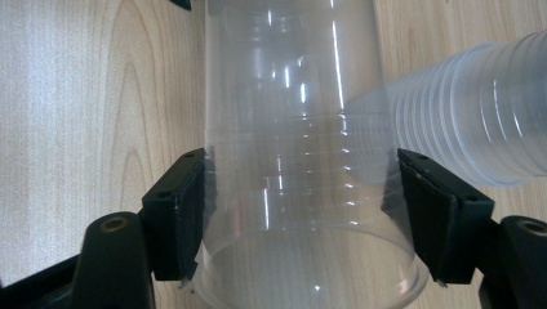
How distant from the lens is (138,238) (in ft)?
0.196

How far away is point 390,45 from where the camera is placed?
0.771 feet

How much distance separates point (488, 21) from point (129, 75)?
347 millimetres

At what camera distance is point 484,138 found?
0.115 metres

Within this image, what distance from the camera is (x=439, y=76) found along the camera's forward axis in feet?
0.435

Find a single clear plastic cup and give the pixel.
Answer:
(289,129)

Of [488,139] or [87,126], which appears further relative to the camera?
[87,126]

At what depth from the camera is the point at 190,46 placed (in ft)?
0.561

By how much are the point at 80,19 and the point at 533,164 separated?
22.5cm

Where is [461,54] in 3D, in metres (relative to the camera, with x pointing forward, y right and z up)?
(0.131, 0.089, 0.047)

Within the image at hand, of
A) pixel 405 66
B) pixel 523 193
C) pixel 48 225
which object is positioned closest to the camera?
pixel 48 225

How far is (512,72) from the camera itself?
4.20 inches

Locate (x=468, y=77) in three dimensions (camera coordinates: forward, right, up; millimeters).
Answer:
(120, 84, 33)

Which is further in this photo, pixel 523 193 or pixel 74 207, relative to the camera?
pixel 523 193

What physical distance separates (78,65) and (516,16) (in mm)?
424

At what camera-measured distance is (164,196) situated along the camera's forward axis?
66 millimetres

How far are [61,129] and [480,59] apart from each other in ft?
0.660

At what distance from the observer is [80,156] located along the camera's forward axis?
0.144 m
